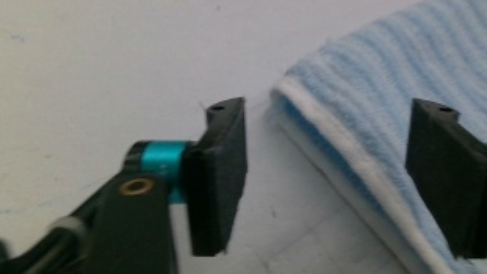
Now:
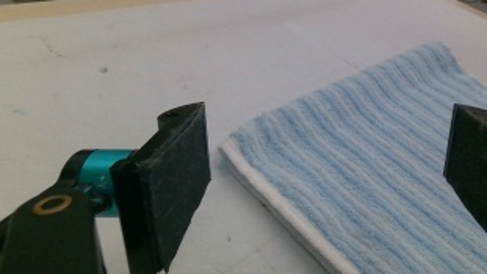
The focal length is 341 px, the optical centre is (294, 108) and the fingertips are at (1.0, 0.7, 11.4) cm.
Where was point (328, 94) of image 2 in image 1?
[414, 16]
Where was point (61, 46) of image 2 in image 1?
out of view
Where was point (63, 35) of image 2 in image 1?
out of view
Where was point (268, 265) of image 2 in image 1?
[325, 253]
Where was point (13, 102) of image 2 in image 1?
[11, 26]
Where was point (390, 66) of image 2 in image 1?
out of view
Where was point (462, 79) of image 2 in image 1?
out of view
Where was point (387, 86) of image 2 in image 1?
[485, 12]
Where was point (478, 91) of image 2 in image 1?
out of view
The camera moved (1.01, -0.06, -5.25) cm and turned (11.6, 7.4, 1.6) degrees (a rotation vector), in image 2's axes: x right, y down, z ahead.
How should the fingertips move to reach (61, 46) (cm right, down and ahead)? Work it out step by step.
In image 1: out of view, so can't triangulate
Depth by eye: about 25.5 cm
Right of the camera: about -17.6 cm
Down from the camera: about -4.7 cm
From the fingertips = (right, down, depth) - fingertips = (-17.6, -4.7, 25.5) - (1.0, 0.7, 11.4) = (-18.6, -5.4, 14.1) cm
Would the fingertips close on that exact spot? no
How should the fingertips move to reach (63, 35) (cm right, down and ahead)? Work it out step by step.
In image 1: out of view, so can't triangulate
Depth by eye: about 26.6 cm
Right of the camera: about -18.2 cm
Down from the camera: about -5.8 cm
From the fingertips = (right, down, depth) - fingertips = (-18.2, -5.8, 26.6) - (1.0, 0.7, 11.4) = (-19.2, -6.5, 15.2) cm
Would the fingertips close on that exact spot? no
